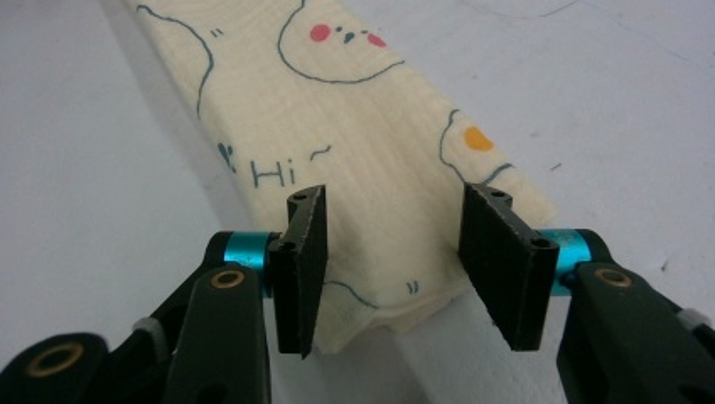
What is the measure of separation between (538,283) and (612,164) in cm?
8.1

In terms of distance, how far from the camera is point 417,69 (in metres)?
0.148

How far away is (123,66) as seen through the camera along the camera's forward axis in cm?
17.1

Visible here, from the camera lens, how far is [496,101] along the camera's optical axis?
14.0 centimetres

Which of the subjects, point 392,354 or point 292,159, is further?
point 292,159

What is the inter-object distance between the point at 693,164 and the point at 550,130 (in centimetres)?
4.5

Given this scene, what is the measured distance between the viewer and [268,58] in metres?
0.163

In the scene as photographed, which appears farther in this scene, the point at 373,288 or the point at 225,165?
the point at 225,165

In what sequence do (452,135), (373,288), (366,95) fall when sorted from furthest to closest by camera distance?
(366,95) → (452,135) → (373,288)

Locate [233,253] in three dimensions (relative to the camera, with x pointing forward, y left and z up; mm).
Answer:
(76, 26, -11)

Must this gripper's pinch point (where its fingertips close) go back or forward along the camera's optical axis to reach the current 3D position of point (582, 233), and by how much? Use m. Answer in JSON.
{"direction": "back", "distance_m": 0.033}

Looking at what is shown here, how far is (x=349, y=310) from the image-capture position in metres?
0.092

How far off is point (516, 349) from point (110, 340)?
4.41 inches

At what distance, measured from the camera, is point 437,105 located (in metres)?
0.129

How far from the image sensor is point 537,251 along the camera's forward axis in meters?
0.066

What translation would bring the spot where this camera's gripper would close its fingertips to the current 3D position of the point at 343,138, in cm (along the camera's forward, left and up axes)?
(1.6, 1.4, 2.8)

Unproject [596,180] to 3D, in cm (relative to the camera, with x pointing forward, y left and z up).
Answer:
(12.0, -7.9, 0.7)

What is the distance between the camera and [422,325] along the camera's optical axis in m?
0.104

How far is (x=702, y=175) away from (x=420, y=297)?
0.104 metres

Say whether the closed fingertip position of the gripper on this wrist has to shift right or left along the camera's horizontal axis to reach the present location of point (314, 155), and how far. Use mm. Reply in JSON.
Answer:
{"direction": "left", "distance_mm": 23}

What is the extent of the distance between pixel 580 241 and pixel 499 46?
108 mm

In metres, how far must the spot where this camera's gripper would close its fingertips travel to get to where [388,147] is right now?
0.028

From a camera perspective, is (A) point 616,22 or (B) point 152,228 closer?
(B) point 152,228

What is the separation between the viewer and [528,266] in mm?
67

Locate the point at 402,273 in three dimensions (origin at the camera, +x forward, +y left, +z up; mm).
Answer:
(96, -12, -19)

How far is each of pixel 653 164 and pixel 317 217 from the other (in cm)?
11.4

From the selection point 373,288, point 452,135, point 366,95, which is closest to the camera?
point 373,288
